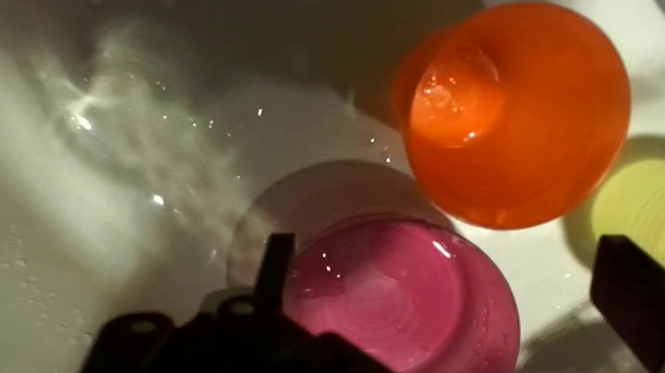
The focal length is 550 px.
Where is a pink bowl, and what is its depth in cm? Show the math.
Position in the image: (395, 285)
Opposite edges: (306, 246), (519, 347)
Size in the image = √((519 - 306)² + (347 - 246)²) = 236 px
Real size ≈ 11.1 cm
Depth = focal length · real size / size in the image = 550 · 11.1 / 236 = 25.9 cm
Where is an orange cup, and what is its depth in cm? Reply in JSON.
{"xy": [512, 97], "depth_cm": 24.5}
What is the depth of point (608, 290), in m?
0.149
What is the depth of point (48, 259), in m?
0.273
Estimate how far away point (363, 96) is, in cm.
26.0
